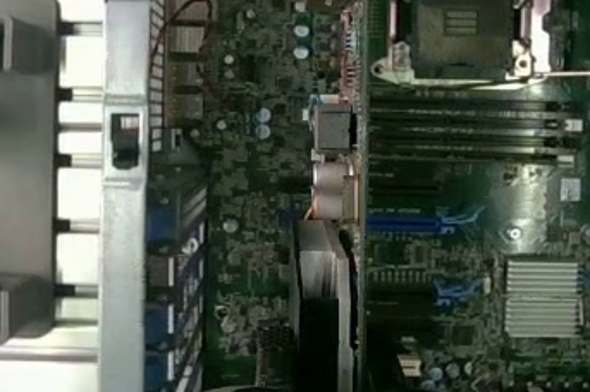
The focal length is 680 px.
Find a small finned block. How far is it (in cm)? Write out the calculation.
Position in the image: (542, 294)
Endpoints: (542, 258), (542, 338)
Apparent span = 338 - 258 = 80 px
True span ≈ 4.6 cm
Depth = focal length × true span / apparent span = 680 × 4.6 / 80 = 39.1 cm
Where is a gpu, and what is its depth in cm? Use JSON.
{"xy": [327, 291], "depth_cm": 13.7}
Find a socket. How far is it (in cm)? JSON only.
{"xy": [462, 23], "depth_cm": 38.8}
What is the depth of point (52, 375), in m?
0.41
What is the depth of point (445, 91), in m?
0.39
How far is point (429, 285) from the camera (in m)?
0.39
